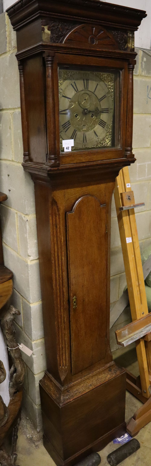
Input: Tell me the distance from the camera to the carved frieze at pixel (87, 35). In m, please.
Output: Its depth is about 1.93 m.
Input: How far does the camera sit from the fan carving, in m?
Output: 1.95 m from the camera.
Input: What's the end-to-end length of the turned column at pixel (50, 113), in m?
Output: My estimate is 0.41 m.
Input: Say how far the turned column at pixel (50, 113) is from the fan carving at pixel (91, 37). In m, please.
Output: 0.35 m
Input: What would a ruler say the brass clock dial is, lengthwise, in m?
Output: 0.30 m, roughly.
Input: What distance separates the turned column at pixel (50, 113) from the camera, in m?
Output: Roughly 1.89 m from the viewpoint.
